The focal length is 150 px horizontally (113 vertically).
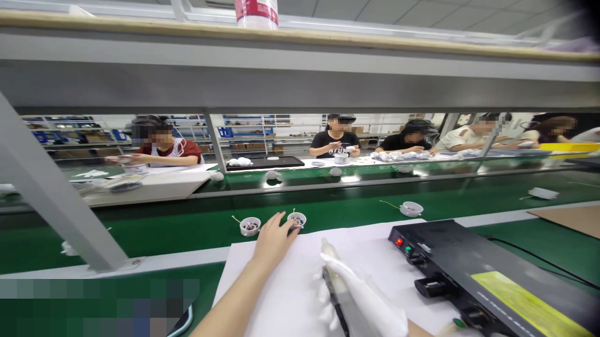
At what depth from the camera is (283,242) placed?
0.31 meters

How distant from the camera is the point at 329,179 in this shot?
0.92m

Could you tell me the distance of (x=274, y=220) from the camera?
1.229 ft

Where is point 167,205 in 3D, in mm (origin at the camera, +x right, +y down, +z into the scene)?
(-558, 206, 622)

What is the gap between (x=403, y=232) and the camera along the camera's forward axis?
309 mm

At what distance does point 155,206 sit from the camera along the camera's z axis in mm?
612

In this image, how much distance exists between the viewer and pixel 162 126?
1060mm

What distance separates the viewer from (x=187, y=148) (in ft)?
3.76

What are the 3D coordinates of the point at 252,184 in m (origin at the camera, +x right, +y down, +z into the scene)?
(-0.320, 0.142, 1.016)

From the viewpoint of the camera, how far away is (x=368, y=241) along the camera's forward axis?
1.135 ft

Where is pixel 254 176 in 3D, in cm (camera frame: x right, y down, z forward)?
(-31.2, 7.2, 103.2)

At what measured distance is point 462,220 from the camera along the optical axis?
0.35 m
